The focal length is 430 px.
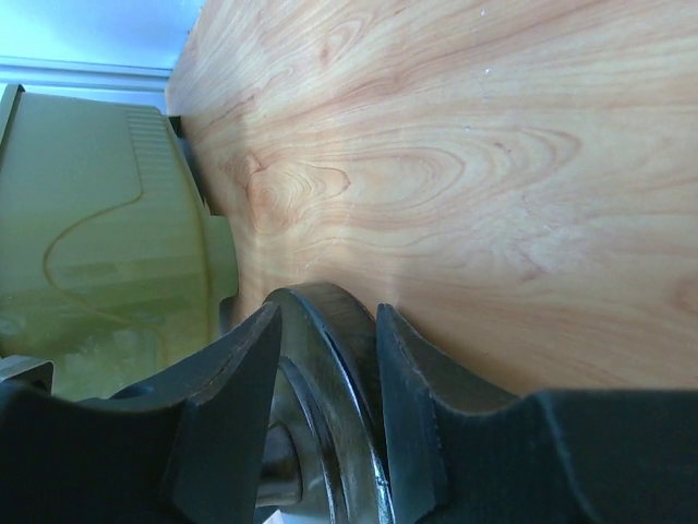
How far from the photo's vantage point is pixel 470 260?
0.11m

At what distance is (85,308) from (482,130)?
294mm

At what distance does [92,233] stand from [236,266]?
0.11m

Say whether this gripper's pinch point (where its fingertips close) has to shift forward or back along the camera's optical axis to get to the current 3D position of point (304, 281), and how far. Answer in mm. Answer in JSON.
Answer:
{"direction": "forward", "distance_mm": 72}

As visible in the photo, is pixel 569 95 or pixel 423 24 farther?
pixel 423 24

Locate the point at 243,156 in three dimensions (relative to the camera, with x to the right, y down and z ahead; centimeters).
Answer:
(-7.1, -7.2, 29.5)

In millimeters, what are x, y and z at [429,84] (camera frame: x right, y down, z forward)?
(24, -49, 120)

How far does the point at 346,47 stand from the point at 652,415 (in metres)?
0.15

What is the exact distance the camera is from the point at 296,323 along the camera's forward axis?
0.571 feet

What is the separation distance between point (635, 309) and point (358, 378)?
8.3 centimetres

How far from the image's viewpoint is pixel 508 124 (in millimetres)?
97

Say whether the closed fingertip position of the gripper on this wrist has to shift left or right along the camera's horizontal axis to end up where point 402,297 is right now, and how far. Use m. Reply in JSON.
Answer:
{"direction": "right", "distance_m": 0.026}

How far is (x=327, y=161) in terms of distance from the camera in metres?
0.18

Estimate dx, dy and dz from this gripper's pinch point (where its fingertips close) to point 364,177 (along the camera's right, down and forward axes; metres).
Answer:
(0.013, -0.050, 0.007)

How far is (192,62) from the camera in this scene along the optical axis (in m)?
0.42

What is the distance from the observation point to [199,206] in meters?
0.36

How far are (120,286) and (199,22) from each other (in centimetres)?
23.9

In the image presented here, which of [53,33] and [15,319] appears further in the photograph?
[53,33]

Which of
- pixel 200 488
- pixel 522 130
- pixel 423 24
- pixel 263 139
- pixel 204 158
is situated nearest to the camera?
pixel 200 488

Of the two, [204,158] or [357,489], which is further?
[204,158]

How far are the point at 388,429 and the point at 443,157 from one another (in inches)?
2.94

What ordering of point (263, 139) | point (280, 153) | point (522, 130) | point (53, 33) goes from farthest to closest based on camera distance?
1. point (53, 33)
2. point (263, 139)
3. point (280, 153)
4. point (522, 130)

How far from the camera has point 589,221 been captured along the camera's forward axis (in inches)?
3.27

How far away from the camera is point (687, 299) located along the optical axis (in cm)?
7.0

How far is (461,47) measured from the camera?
107 mm

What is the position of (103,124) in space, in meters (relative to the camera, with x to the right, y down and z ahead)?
(-0.246, -0.136, 0.425)

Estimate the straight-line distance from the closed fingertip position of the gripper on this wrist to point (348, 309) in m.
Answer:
0.01
